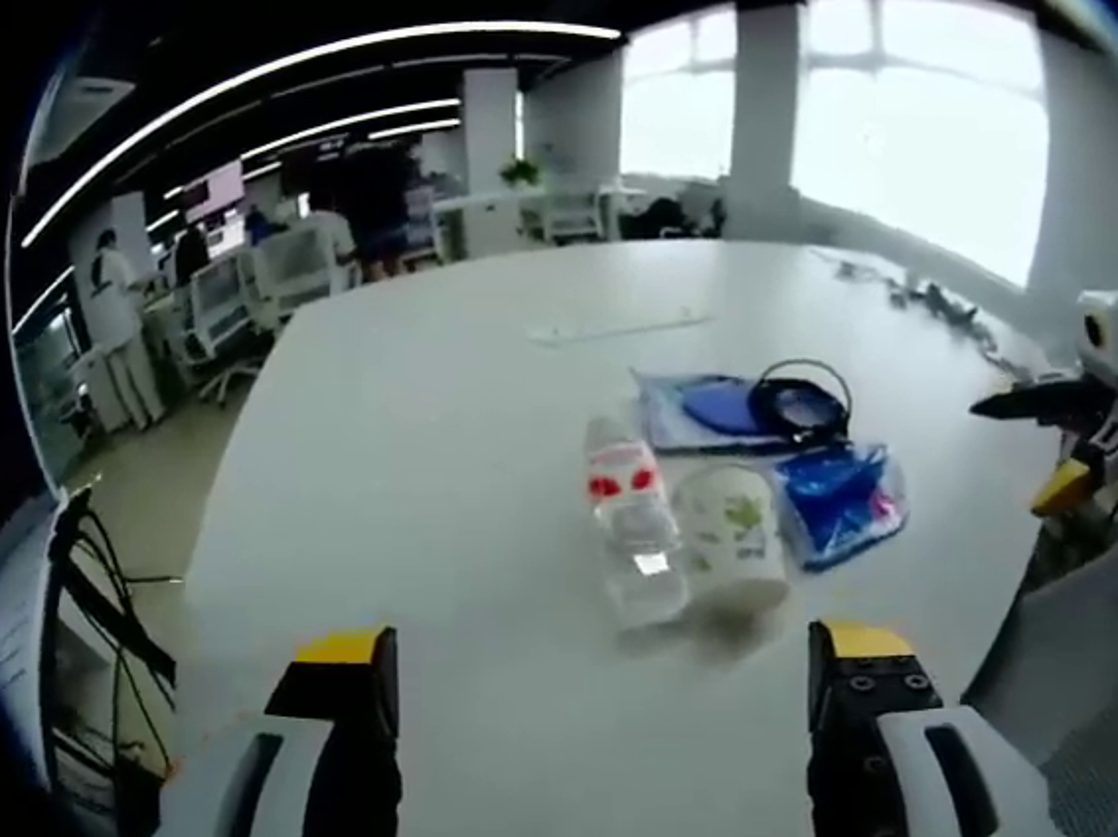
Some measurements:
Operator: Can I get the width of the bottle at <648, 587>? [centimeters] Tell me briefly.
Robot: To fit around the bottle at <648, 587>, the fingers should spread 4.5 cm.
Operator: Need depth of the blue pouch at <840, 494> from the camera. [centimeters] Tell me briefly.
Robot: The estimated depth of the blue pouch at <840, 494> from the camera is 29.6 cm.
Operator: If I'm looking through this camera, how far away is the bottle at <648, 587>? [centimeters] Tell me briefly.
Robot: The range from the camera to the bottle at <648, 587> is 23.2 cm.
